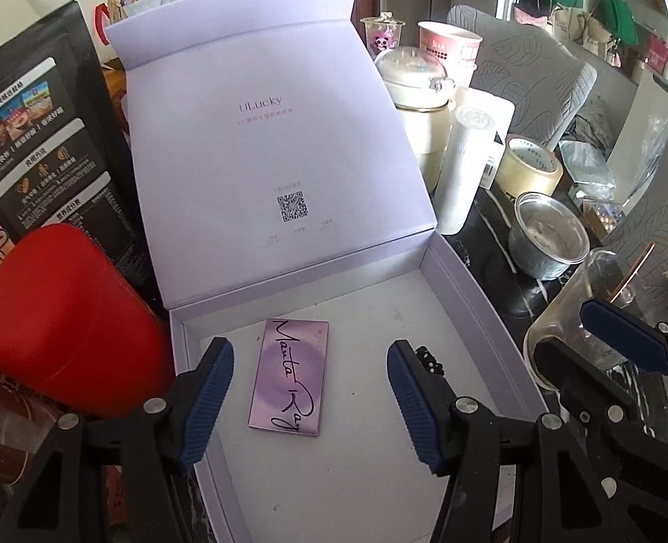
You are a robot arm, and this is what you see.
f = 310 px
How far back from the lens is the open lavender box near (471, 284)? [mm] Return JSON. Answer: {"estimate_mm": 222}
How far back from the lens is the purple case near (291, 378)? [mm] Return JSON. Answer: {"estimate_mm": 215}
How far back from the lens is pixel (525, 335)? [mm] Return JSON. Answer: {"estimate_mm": 253}
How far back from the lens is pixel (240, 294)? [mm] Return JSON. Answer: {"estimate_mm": 219}
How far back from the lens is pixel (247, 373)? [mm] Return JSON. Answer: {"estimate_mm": 231}
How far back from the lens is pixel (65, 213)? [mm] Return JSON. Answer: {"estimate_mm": 161}
